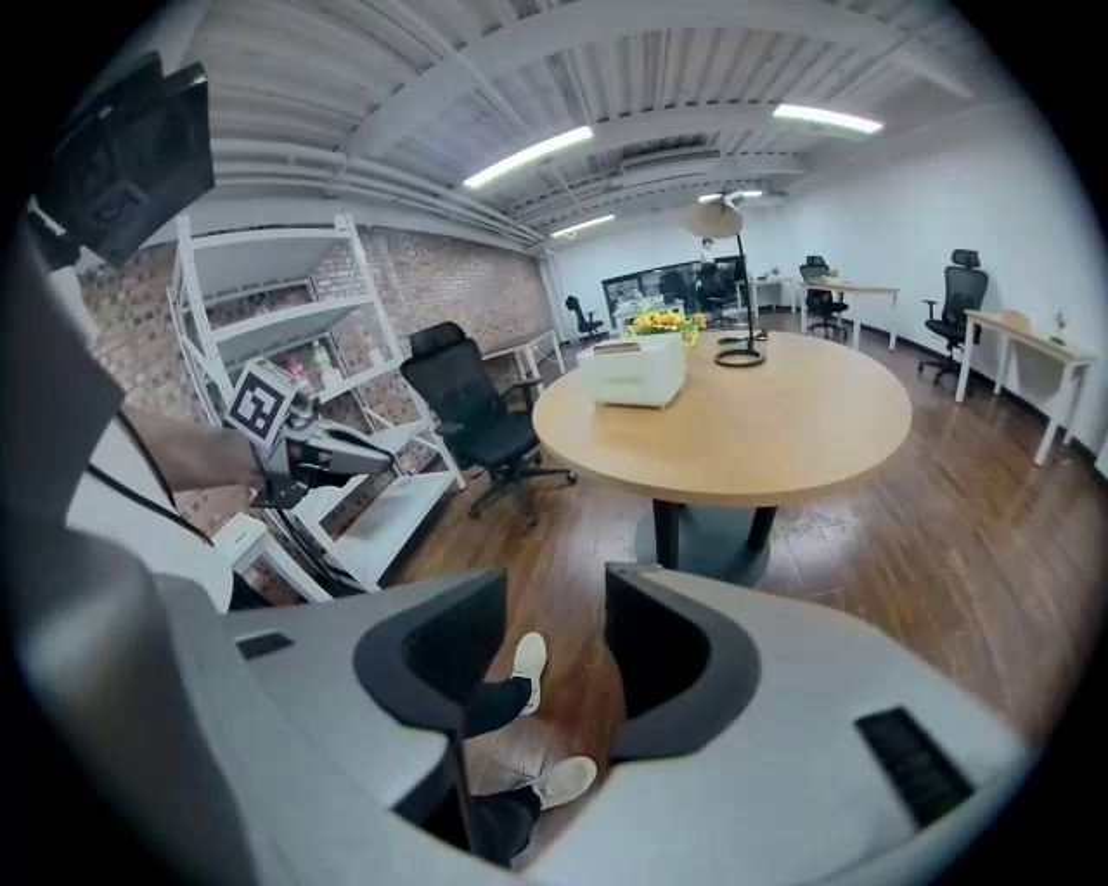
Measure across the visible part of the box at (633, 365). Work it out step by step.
Actual size ≈ 13.4 cm
Edges: (631, 337), (637, 406)
Size in the image = √((637 − 631)² + (406 − 337)²) = 69 px
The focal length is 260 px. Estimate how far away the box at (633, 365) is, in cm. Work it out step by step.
Depth = focal length × actual size / size in the image = 260 × 13.4 / 69 = 50.5 cm
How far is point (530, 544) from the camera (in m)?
1.18
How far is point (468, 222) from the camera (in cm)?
286.0
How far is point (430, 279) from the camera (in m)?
2.33
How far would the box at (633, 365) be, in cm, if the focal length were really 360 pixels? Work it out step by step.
Depth = focal length × actual size / size in the image = 360 × 13.4 / 69 = 69.9 cm
